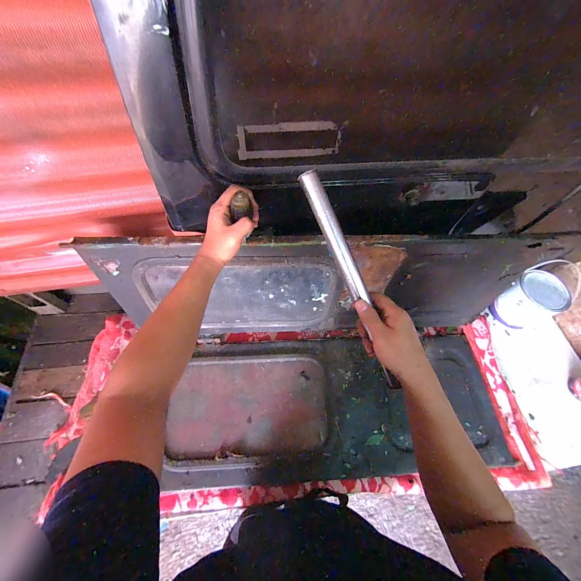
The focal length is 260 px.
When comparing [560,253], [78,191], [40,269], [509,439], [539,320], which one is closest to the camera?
[78,191]

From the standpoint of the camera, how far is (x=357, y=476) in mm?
651

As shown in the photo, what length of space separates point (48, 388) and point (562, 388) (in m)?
1.509

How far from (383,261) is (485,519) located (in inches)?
17.16

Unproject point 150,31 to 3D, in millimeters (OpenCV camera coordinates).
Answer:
(-136, -252, 252)

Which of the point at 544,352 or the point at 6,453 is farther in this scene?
the point at 544,352

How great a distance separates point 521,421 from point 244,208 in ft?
3.103

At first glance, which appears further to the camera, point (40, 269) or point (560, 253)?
point (560, 253)

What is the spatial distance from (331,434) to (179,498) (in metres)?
0.394

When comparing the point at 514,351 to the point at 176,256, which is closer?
the point at 176,256

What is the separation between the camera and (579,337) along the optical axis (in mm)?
827

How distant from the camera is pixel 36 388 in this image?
2.358 ft

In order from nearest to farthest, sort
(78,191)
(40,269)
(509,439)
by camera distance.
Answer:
(78,191) < (40,269) < (509,439)

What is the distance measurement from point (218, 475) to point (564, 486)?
1.643 metres

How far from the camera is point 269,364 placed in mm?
750

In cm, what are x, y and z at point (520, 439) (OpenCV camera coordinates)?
(62.2, 40.4, 69.9)

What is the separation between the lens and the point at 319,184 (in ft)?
1.099

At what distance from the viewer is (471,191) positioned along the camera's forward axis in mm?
520

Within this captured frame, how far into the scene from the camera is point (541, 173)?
506 mm

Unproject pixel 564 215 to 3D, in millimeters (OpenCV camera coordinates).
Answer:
(896, -246, 846)

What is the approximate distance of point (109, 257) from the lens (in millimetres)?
509

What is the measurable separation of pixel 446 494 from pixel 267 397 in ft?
1.500

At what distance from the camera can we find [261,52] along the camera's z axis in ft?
0.946
